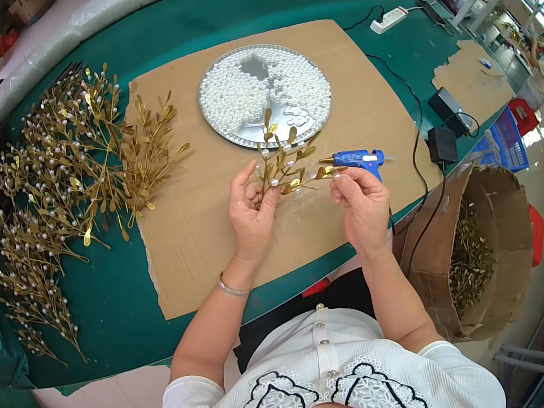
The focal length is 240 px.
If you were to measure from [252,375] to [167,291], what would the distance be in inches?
8.45

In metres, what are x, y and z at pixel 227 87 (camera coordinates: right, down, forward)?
(-0.086, -0.231, 0.433)

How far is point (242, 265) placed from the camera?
13.35 inches

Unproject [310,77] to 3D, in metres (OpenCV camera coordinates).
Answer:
(0.082, -0.261, 0.450)

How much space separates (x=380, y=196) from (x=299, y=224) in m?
0.159

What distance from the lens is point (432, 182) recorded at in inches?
17.32

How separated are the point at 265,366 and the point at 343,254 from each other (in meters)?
0.243

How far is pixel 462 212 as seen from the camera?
75.2 cm

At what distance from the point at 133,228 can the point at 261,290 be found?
0.834 feet

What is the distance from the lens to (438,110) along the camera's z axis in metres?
0.490

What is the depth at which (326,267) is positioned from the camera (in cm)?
41.4

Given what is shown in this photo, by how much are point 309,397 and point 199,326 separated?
20.0 centimetres

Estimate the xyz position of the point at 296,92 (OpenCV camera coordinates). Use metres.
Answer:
(0.049, -0.221, 0.441)

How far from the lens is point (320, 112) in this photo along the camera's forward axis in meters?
0.439

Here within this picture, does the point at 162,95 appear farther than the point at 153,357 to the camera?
Yes

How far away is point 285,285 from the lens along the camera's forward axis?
0.396m

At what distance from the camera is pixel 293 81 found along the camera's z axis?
44.3 centimetres

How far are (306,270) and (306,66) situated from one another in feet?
1.355

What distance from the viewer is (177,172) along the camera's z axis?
0.408 metres
